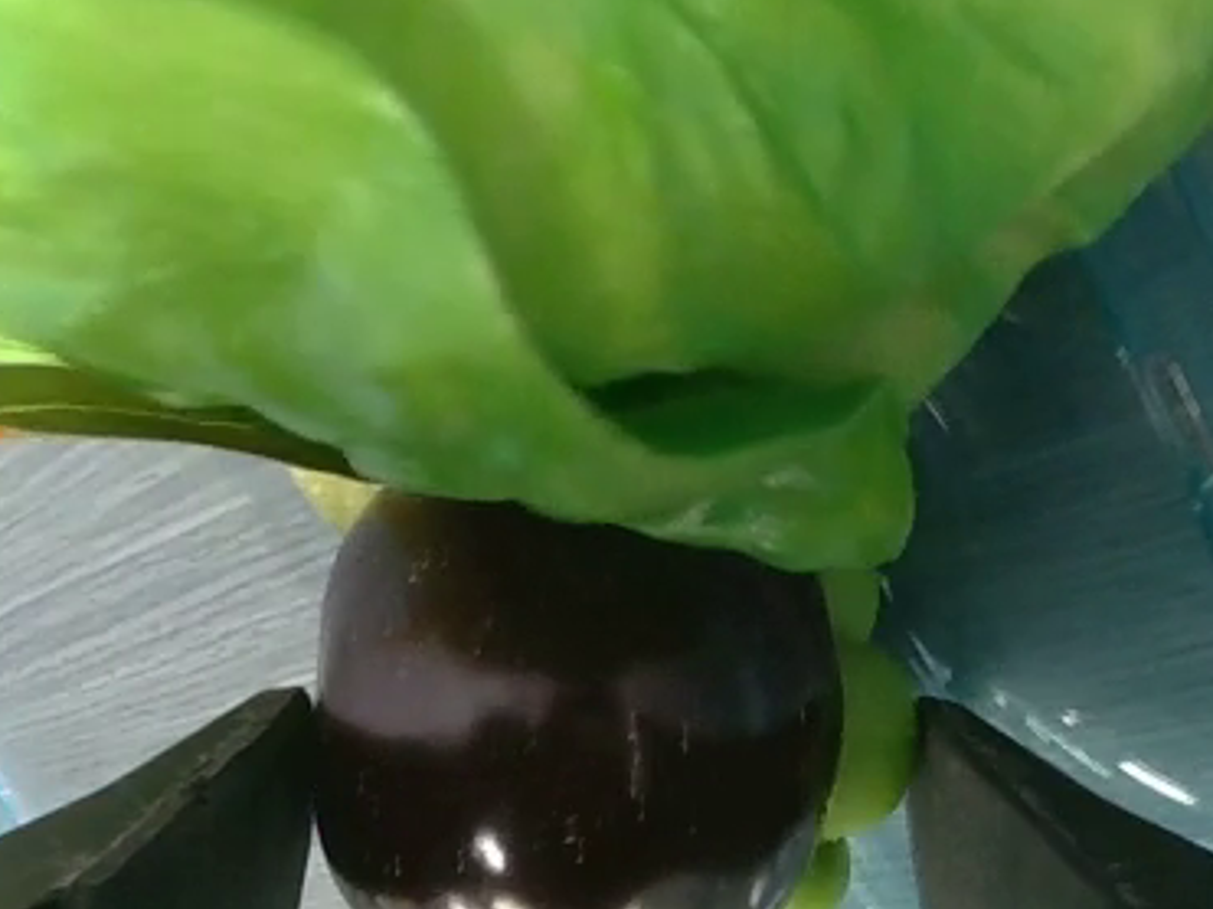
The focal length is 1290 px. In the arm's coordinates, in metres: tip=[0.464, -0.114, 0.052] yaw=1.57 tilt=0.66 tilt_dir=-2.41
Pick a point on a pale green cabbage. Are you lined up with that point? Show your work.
Pale green cabbage: at (567, 86)
Going straight down, the gripper lands at: (612, 728)
Error right in the picture ≈ 0.029 m (measured in the arm's xy plane; from this camera angle, the point appears left of the landing spot)
Error up in the picture ≈ 0.073 m
Picture right, in the arm's axes = (cos(yaw), sin(yaw)) = (cos(1.57), sin(1.57)) = (0.001, 1.000)
Picture up, in the arm's axes = (-sin(yaw), cos(yaw)) = (-1.000, 0.001)
Move = error right · picture right + error up · picture up = 0.029 · (0.001, 1.000) + 0.073 · (-1.000, 0.001) = (-0.073, 0.029) m
Goal = tip + move = (0.464, -0.114) + (-0.073, 0.029) = (0.391, -0.085) m
Distance to move = √((-0.073)² + 0.029²) = 0.079 m
Lined up (within 0.02 m)? 0.079 ≥ 0.02, so no
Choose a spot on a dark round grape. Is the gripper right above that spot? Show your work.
Dark round grape: at (567, 756)
Going straight down, the gripper lands at: (612, 728)
Error right in the picture ≈ 0.013 m (measured in the arm's xy plane; from this camera angle, the point appears left of the landing spot)
Error up in the picture ≈ 0.016 m (measured in the arm's xy plane; from this camera angle, the point appears below the landing spot)
Picture right, in the arm's axes = (cos(yaw), sin(yaw)) = (cos(1.57), sin(1.57)) = (0.001, 1.000)
Picture up, in the arm's axes = (-sin(yaw), cos(yaw)) = (-1.000, 0.001)
Move = error right · picture right + error up · picture up = 0.013 · (0.001, 1.000) + 0.016 · (-1.000, 0.001) = (-0.016, 0.013) m
Goal = tip + move = (0.464, -0.114) + (-0.016, 0.013) = (0.448, -0.101) m
Distance to move = √((-0.016)² + 0.013²) = 0.021 m
Lined up (within 0.02 m)? 0.021 ≥ 0.02, so no
